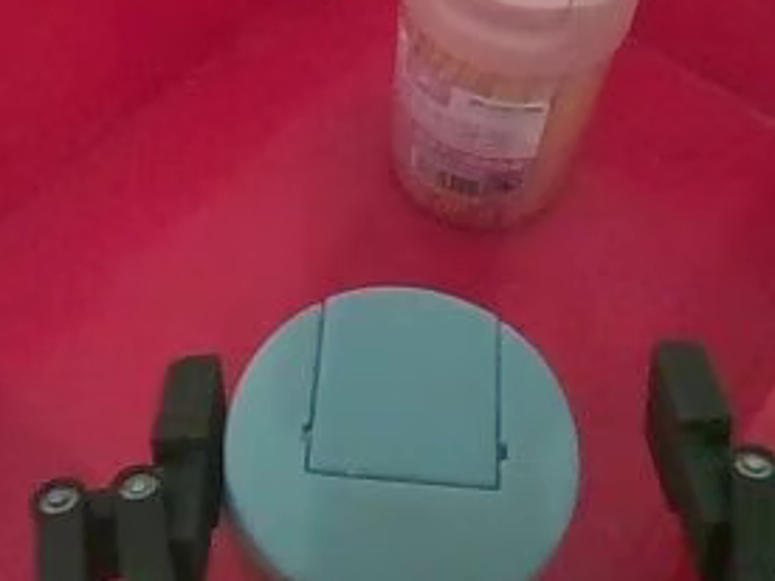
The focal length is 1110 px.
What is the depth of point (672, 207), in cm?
28.1
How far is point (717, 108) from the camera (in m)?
0.301
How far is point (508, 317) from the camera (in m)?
0.259
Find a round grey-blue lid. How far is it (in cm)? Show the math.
Position in the image: (398, 430)
Endpoints: (226, 452), (576, 452)
Span in the image = 576 - 226 = 350 px
Actual span ≈ 5.0 cm
Distance = focal length × actual span / span in the image = 1110 × 5.0 / 350 = 15.9 cm
